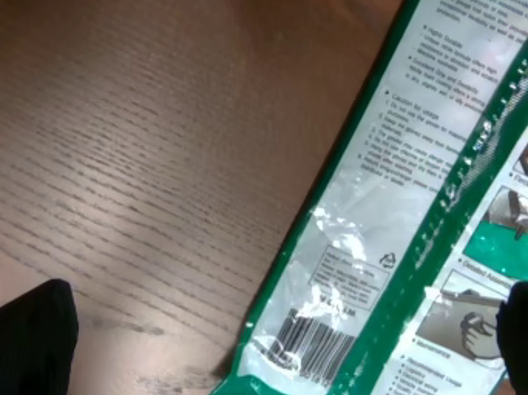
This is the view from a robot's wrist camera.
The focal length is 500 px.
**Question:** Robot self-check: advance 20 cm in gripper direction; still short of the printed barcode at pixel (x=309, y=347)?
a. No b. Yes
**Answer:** a. No

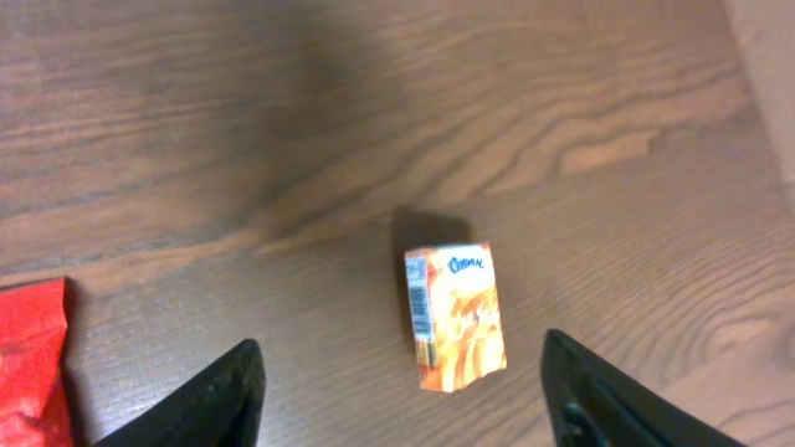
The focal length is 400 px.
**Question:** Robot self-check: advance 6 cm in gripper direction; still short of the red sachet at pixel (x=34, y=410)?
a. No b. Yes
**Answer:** a. No

